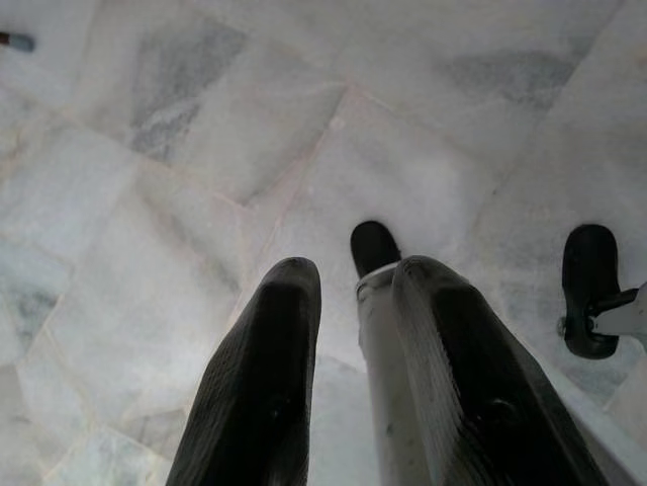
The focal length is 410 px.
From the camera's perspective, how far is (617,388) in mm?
621

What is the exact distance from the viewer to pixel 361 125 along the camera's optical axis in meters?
0.642

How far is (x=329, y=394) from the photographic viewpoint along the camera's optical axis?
0.673 metres

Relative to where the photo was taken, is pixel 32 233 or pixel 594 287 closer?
pixel 594 287

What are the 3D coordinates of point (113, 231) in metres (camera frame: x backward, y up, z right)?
(-0.704, 0.020, -0.368)

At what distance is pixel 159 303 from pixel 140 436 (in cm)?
24.5

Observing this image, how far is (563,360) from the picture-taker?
628 millimetres

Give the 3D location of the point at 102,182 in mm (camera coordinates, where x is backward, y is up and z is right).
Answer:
(-701, 103, -386)

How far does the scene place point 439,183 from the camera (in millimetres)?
634

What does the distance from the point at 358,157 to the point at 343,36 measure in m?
0.189

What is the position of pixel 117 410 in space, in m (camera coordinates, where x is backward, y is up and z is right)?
(-0.724, -0.298, -0.373)

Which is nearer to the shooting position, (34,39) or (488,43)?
(488,43)

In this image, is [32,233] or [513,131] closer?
[513,131]

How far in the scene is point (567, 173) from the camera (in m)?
0.611

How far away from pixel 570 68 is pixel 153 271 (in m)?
0.732

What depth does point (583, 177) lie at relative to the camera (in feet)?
1.997

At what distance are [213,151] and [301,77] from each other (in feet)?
0.609

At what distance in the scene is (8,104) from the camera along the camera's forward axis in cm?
71.3

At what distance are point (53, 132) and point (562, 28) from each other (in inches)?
33.01

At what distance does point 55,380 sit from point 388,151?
2.337 ft

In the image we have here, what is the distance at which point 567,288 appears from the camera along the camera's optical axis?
0.611 meters
